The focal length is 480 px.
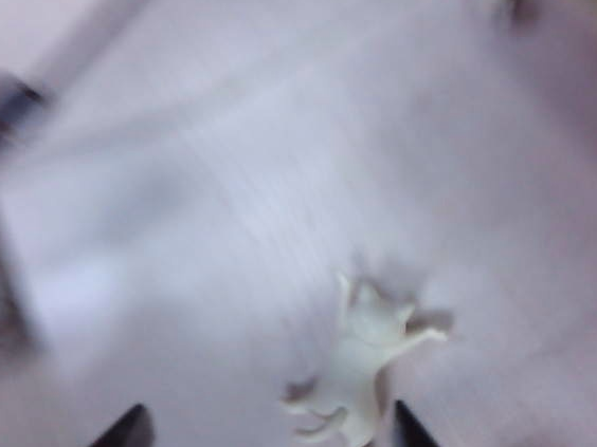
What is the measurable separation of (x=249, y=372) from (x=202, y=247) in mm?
56

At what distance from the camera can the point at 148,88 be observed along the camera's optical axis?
24.1 cm

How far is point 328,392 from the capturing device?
173mm

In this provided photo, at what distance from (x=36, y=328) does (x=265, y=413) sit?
0.398ft

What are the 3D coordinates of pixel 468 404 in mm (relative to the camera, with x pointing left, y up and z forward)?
(-56, -59, 156)

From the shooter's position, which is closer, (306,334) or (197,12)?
(306,334)

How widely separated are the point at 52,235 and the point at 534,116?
0.720ft

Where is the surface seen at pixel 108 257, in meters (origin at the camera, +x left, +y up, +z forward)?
(0.086, -0.015, 0.224)

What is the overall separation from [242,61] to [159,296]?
11.2cm

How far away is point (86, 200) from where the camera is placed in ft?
0.78

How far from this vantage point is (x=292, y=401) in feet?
0.58

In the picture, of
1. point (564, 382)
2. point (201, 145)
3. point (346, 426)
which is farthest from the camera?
point (201, 145)

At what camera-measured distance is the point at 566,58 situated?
0.17m

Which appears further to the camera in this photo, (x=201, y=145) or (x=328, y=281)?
(x=201, y=145)

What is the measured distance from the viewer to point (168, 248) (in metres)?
0.21

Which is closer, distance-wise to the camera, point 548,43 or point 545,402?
point 545,402

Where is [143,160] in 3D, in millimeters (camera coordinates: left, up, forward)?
(73, 30, 231)

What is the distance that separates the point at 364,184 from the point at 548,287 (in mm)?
74

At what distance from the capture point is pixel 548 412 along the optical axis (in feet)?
0.48

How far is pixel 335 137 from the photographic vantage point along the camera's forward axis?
19.7 cm

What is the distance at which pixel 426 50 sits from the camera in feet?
0.63

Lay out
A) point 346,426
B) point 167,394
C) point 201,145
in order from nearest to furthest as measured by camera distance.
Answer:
1. point 346,426
2. point 167,394
3. point 201,145

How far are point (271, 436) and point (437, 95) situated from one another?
14.3cm
